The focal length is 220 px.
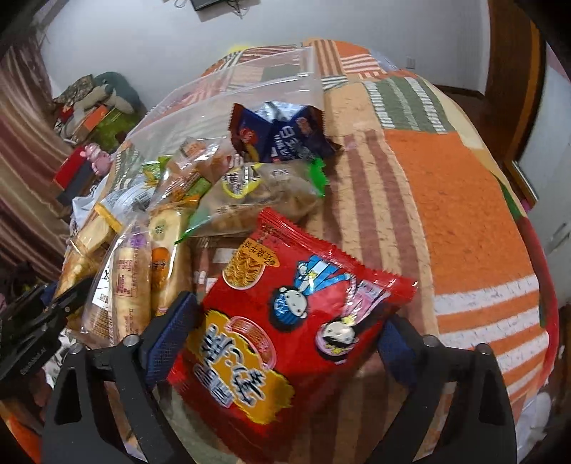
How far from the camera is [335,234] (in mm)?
136

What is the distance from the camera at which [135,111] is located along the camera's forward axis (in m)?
1.253

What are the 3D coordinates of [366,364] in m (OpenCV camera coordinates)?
(0.044, 0.064, 0.091)

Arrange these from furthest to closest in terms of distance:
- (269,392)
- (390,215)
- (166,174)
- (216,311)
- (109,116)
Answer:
1. (109,116)
2. (166,174)
3. (390,215)
4. (216,311)
5. (269,392)

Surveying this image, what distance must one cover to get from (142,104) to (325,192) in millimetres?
1935

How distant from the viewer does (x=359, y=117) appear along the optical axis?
207 millimetres

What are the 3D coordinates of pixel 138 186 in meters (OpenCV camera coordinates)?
(-0.153, -0.055, 0.200)

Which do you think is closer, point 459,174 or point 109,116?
point 459,174

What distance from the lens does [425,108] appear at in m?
0.188

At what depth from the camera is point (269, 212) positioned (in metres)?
0.118

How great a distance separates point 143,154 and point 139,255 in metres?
0.199

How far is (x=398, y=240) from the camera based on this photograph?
12.3cm

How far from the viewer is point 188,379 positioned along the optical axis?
0.094 meters

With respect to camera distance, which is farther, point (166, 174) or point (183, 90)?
point (183, 90)

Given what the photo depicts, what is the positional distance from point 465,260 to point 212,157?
0.191 meters

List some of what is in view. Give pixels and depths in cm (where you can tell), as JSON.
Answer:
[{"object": "red noodle-snack packet", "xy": [286, 321], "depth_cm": 9.0}, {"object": "brown-green packet", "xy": [264, 193], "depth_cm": 12.8}, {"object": "clear bin", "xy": [228, 89]}, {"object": "dark blue packet", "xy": [282, 139], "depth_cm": 14.7}]

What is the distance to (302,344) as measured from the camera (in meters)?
0.084

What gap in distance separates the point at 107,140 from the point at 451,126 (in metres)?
1.762
